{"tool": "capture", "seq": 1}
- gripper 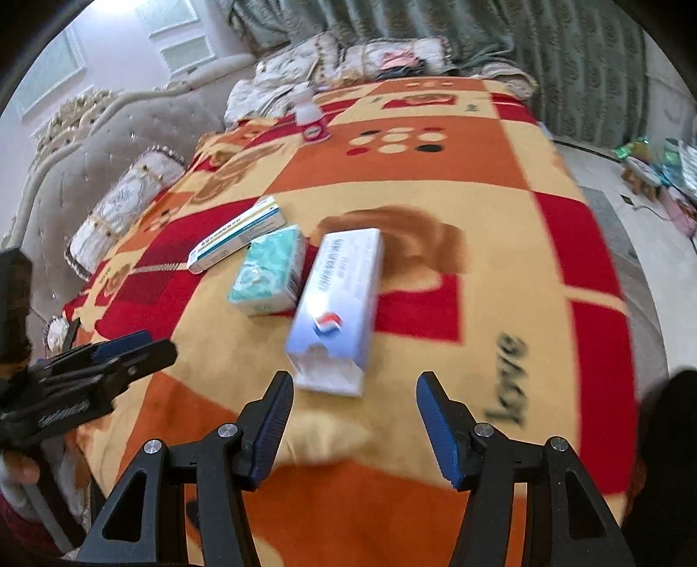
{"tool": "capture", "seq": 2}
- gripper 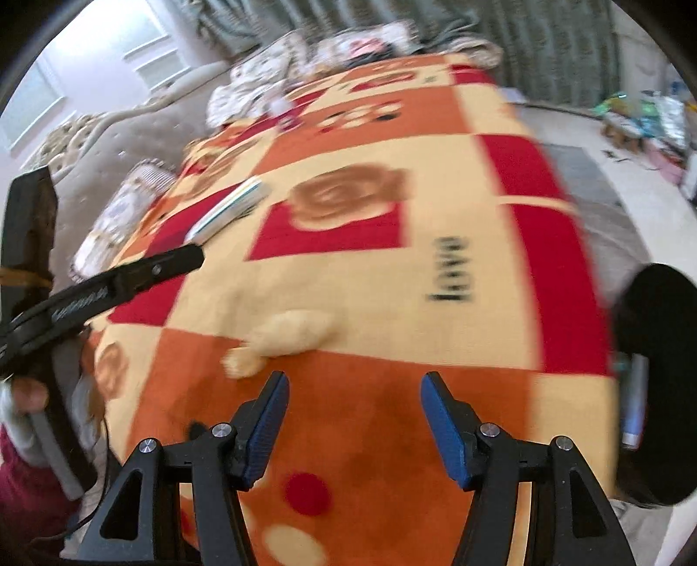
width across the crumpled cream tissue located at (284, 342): 28 mm
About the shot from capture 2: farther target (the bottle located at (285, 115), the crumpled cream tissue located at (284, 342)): the bottle
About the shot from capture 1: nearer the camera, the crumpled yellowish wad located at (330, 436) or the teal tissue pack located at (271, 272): the crumpled yellowish wad
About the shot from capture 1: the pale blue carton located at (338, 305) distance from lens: 173 mm
